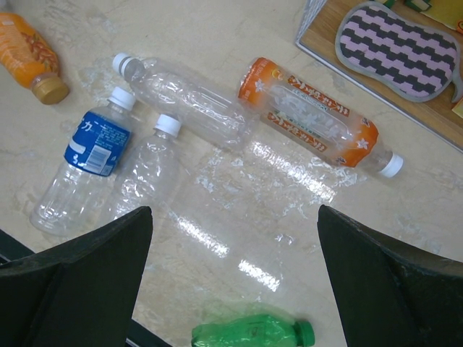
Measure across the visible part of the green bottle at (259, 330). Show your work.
Real size ≈ 15.7 cm
Edges: (192, 330), (312, 330)
Apparent size = 312 − 192 = 120 px
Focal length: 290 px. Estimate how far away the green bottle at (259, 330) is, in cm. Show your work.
Depth = focal length × real size / apparent size = 290 × 15.7 / 120 = 37.9 cm
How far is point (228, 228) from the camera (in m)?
0.402
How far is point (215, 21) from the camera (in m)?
0.402
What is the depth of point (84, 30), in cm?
41.5
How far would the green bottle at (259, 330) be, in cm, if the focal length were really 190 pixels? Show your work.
Depth = focal length × real size / apparent size = 190 × 15.7 / 120 = 24.9 cm
